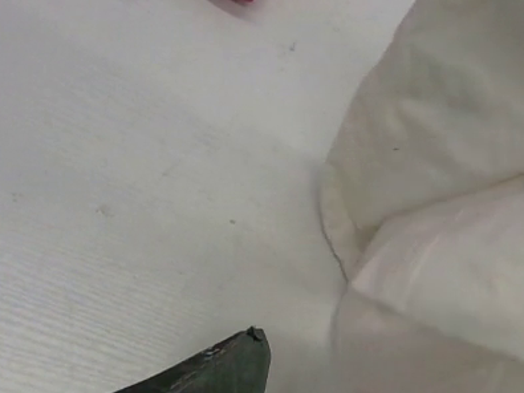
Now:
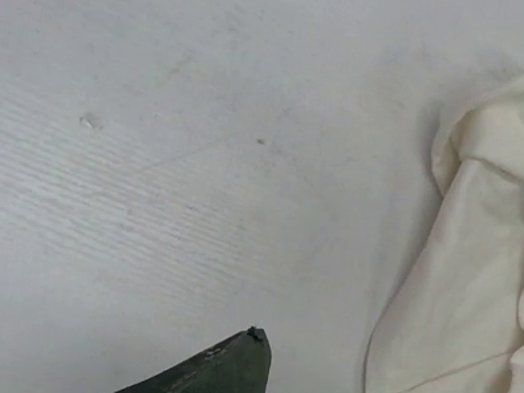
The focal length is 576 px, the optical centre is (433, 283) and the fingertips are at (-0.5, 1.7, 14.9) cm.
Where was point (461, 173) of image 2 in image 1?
[379, 233]
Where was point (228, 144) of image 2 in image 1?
[208, 224]
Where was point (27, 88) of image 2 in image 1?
[57, 190]
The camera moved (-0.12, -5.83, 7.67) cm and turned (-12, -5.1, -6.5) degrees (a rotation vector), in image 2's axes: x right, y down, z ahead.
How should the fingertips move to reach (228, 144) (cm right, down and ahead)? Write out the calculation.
Match in image 1: (208, 224)
Lens distortion: small
Without the rotation = (208, 224) rotated by (12, 5.1, 6.5) degrees = (271, 78)
Parallax in y = 78 - 144 = -66 px
Pixels from centre = 78 - 283 = -205 px
Depth = (focal length * move down - pixels from centre * move ahead) / parallax = (576 * (-5.83) - (-205) * 7.67) / (-66) = (-3358.08 - (-1572.35)) / (-66) = -1785.73 / (-66) = 27.1 cm
Right of the camera = (x - centre x) * depth / focal length = (228 - 433) * 27.1 / 576 = -9.6 cm
Down from the camera = (y - centre y) * depth / focal length = (144 - 283) * 27.1 / 576 = -6.5 cm
From the fingertips = (right, down, depth) - fingertips = (-9.6, -6.5, 27.1) - (-0.5, 1.7, 14.9) = (-9.1, -8.2, 12.2) cm
Would the fingertips close on that exact spot? no
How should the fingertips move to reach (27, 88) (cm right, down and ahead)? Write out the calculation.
Match in image 1: (57, 190)
Lens distortion: small
Without the rotation = (57, 190) rotated by (12, 5.1, 6.5) degrees = (125, 28)
Parallax in x = 125 - 27 = 98 px
Pixels from centre = 125 - 433 = -308 px
Depth = (focal length * move right - pixels from centre * move ahead) / parallax = (576 * (-0.12) - (-308) * 7.67) / 98 = (-69.12 - (-2362.36)) / 98 = 2293.24 / 98 = 23.4 cm
Right of the camera ~ -16.8 cm
Down from the camera ~ -8.0 cm
From the fingertips = (right, down, depth) - fingertips = (-16.8, -8.0, 23.4) - (-0.5, 1.7, 14.9) = (-16.3, -9.7, 8.5) cm
Would the fingertips close on that exact spot? no
